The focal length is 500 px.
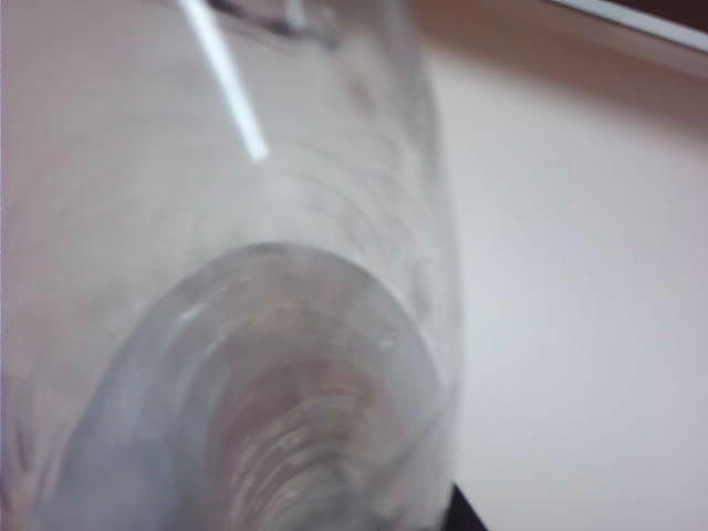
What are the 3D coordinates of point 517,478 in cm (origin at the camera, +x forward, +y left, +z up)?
(26.1, -8.1, -11.1)

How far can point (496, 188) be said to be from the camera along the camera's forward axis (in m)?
0.344

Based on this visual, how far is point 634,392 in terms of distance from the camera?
28.8cm

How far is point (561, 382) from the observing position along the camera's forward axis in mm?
287

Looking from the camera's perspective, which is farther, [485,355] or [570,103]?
[570,103]

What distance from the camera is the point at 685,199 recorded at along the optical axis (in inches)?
13.93

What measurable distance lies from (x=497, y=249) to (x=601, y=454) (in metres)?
0.129

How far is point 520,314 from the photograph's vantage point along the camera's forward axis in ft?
0.995

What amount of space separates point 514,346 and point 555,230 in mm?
89

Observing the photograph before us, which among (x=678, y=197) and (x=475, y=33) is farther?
(x=475, y=33)

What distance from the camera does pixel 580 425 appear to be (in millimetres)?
277

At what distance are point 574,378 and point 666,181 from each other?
0.564ft

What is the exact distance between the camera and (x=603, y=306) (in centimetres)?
31.0

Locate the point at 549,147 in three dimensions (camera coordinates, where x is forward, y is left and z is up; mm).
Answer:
(364, -136, 84)

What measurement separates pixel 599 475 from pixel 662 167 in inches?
8.90

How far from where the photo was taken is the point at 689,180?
362mm

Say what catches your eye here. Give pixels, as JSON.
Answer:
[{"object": "bottle", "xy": [245, 333]}]

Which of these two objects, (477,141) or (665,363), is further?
(477,141)
